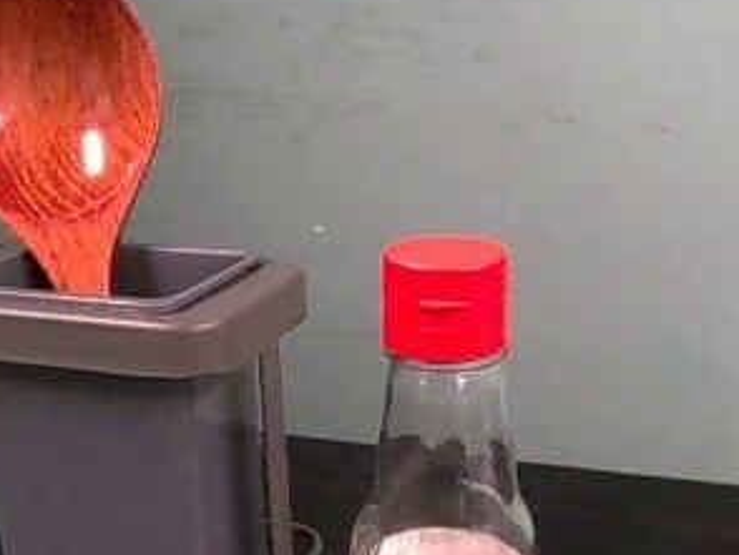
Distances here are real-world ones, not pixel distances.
The distance separating the point at 119,292 and the point at 250,192 is roughly 57 cm.
The point at 242,177 lies at a distance from the point at 644,453 of about 40 cm.
The point at 609,144 is at a depth of 74 cm.
The camera depth at the point at 340,21 is 78 cm.
The point at 109,119 lies at a distance from the point at 609,144 of about 54 cm.
The distance from the camera to the point at 242,177 is 84 cm.
